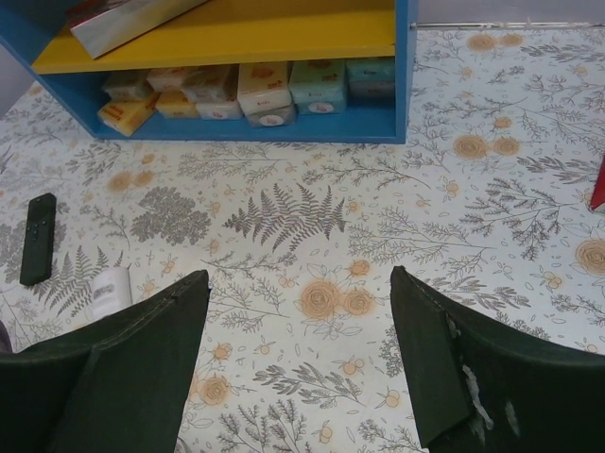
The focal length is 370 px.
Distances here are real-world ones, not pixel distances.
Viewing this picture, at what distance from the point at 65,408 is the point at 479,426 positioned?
7.8 cm

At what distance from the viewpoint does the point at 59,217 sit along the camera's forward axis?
1.803 feet

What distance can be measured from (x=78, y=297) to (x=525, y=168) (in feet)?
1.853

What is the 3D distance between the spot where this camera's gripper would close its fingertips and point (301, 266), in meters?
0.276

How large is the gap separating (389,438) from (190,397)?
0.199m

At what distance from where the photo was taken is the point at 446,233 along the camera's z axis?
1.331 feet

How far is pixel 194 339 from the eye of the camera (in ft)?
0.425

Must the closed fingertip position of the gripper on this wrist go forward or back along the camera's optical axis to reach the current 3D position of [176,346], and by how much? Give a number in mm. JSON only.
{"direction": "back", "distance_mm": 38}

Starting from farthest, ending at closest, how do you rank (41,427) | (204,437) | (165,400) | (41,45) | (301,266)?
(41,45)
(301,266)
(204,437)
(165,400)
(41,427)

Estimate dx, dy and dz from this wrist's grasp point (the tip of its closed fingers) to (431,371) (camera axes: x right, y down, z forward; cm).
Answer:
(3.7, 2.0, -4.6)

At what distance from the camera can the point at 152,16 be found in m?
0.464

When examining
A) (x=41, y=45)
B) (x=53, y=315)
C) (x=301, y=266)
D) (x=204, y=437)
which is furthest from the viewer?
(x=41, y=45)

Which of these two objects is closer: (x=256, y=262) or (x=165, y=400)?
(x=165, y=400)

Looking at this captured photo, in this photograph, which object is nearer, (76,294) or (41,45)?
(76,294)

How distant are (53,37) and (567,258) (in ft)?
2.341

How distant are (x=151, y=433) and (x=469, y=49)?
0.616 meters

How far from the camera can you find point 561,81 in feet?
1.557

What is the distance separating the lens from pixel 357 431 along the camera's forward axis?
330 millimetres

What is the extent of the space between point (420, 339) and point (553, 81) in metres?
0.518

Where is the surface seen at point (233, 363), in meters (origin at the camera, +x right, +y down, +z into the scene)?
(-0.072, 0.139, 0.385)

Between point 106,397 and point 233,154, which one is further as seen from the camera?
point 233,154

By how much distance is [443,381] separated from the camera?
9.4 cm

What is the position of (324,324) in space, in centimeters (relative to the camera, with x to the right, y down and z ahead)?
(2.3, 9.7, 38.5)

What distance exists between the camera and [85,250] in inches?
19.90

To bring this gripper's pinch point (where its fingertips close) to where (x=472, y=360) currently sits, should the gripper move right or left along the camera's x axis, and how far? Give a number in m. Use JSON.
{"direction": "right", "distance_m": 0.037}

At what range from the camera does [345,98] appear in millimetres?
496

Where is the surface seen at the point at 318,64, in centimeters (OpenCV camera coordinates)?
(2.0, -21.9, 48.6)
